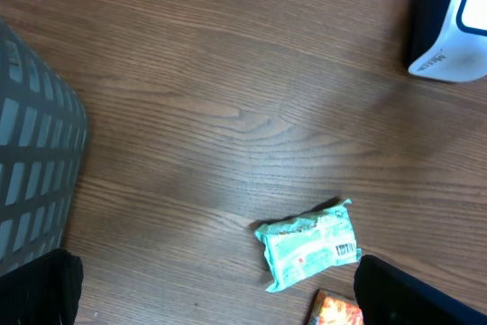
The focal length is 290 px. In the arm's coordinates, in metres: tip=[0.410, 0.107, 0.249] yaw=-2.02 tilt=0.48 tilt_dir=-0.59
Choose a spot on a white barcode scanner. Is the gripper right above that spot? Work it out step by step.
White barcode scanner: at (456, 41)
Spot straight below the gripper: (199, 196)
Offset right in the image ≈ 0.265 m
Offset up in the image ≈ 0.167 m
Image right, in the arm's axes = (cos(yaw), sin(yaw)) = (cos(-2.02), sin(-2.02)) = (-0.434, -0.901)
Image up, in the arm's axes = (-sin(yaw), cos(yaw)) = (0.901, -0.434)
Move = offset right · image right + offset up · image up = 0.265 · (-0.434, -0.901) + 0.167 · (0.901, -0.434) = (0.035, -0.311) m
New position = tip + move = (0.410, 0.107) + (0.035, -0.311) = (0.445, -0.204) m
Distance to move = √(0.035² + (-0.311)²) = 0.313 m
Lined up (within 0.02 m)? 0.313 ≥ 0.02, so no
